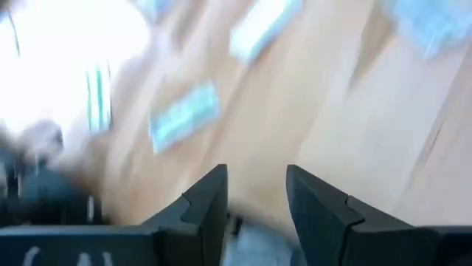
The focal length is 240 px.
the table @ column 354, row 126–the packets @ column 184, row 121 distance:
17.3 cm.
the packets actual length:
9.1 cm.
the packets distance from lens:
26.7 cm.
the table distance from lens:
21.4 cm.
